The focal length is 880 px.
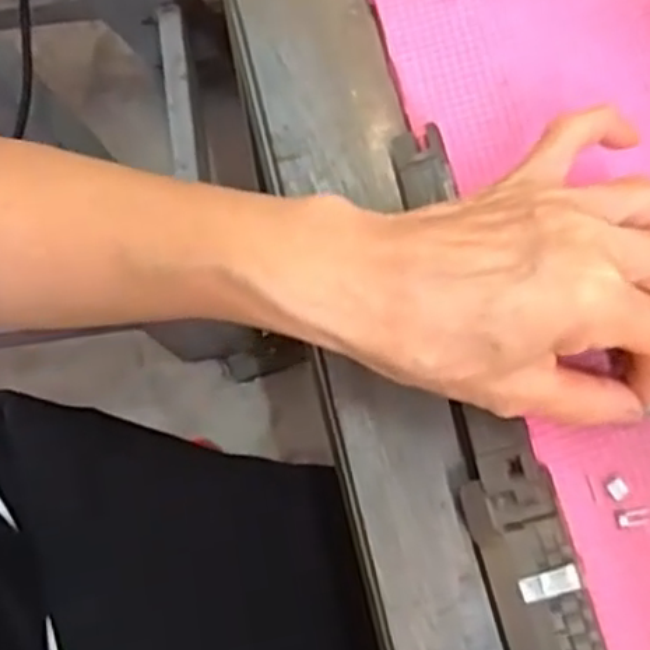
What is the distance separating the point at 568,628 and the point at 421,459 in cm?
7.9

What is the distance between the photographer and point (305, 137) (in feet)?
1.22

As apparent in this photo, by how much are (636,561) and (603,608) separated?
2.1 centimetres

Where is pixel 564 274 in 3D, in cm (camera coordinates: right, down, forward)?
(7.4, -1.6, 27.2)

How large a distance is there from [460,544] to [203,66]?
0.92 m

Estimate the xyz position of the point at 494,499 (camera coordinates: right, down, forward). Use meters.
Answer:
(0.061, 0.062, 0.319)

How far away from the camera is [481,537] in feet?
1.06

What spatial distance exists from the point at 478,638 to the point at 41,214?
21.9 cm

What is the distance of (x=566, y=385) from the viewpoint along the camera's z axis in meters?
0.30

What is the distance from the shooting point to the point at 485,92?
1.191 ft

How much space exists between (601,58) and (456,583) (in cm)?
22.3

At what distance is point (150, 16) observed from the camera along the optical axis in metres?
0.99

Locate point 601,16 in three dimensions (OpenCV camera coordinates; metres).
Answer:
(0.119, -0.134, 0.372)

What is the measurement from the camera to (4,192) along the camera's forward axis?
30.7cm

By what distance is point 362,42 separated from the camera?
0.38 m

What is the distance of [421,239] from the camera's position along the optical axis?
286 mm

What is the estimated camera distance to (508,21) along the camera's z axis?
14.59 inches

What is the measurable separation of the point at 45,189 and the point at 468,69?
0.592 ft
